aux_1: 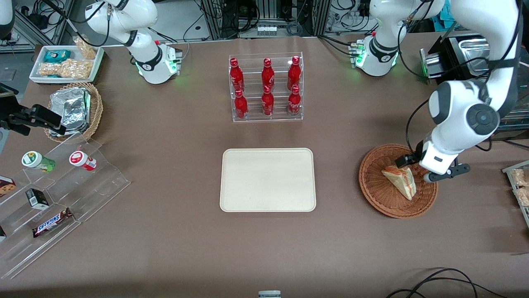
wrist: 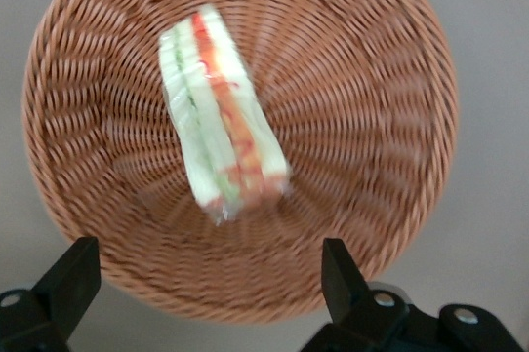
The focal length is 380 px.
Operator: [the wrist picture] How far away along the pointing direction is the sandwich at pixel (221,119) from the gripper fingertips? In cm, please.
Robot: The approach-axis offset between the TCP and the sandwich at pixel (221,119) is 4.3 centimeters.
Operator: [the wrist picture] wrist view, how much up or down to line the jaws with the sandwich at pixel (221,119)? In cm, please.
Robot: The TCP, moving up or down in the tool frame to center on the sandwich at pixel (221,119), needs to go 4.8 centimeters up.
